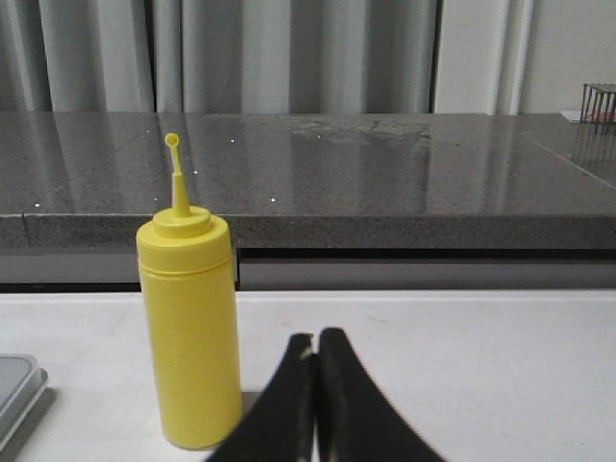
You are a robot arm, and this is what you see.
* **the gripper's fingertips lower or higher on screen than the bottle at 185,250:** lower
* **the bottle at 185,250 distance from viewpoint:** 13.4 in
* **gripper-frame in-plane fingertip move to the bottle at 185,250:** 3.4 in to the left, 2.5 in down
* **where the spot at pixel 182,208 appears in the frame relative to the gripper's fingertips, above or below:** above
